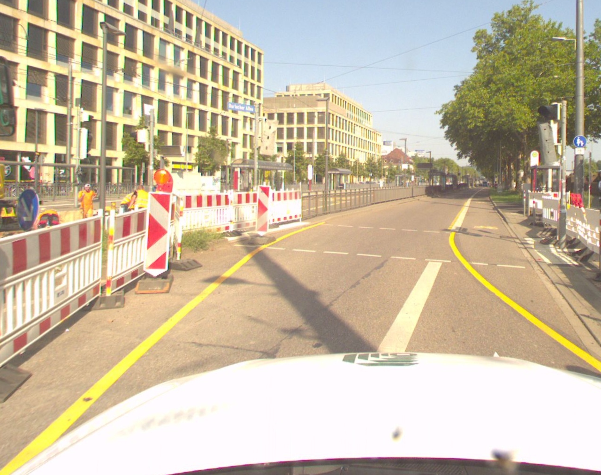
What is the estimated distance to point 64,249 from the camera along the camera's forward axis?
9880 millimetres

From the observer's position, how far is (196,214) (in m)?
10.2

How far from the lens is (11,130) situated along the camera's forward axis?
5304 mm

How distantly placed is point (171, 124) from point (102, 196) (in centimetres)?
5170

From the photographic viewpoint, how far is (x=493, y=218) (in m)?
21.5

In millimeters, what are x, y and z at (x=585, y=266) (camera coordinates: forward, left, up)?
(8327, -5642, -603)

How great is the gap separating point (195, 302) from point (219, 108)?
66.2 metres

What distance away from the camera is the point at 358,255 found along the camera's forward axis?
9.86 meters

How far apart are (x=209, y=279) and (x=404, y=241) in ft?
20.6

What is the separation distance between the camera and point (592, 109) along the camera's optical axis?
38658mm

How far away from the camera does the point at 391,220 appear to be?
61.0 feet

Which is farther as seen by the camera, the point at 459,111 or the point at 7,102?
the point at 459,111

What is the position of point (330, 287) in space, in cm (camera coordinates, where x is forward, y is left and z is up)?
(703, -51, -74)

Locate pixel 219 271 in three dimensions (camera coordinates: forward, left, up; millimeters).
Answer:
(8403, 1330, -550)

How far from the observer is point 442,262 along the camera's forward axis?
9.04 m

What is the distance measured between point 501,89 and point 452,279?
109 feet

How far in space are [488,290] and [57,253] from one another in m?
7.27

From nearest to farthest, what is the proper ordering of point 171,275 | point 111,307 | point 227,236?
point 111,307 → point 171,275 → point 227,236

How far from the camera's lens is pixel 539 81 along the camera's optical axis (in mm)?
33021

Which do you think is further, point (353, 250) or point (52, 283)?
point (353, 250)

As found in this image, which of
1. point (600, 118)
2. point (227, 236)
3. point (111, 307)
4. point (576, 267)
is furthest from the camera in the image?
point (600, 118)

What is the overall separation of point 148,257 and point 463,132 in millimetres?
36148

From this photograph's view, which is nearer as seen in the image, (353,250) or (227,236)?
(353,250)
